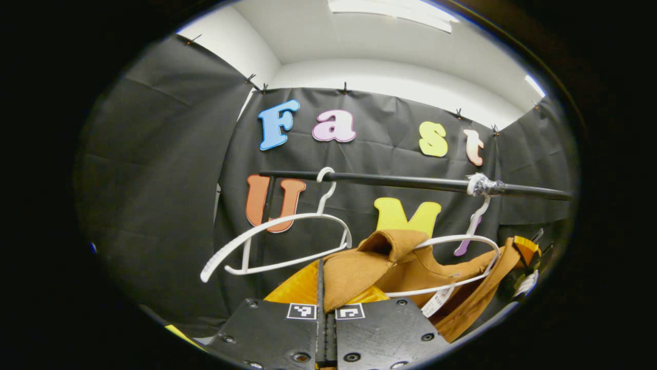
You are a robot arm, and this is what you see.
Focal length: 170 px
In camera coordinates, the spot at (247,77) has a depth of 78 cm.
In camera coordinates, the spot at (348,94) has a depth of 85 cm.
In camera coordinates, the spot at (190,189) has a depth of 56 cm.
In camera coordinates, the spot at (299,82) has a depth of 140 cm.
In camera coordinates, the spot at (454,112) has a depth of 76 cm.
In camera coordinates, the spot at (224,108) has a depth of 67 cm.
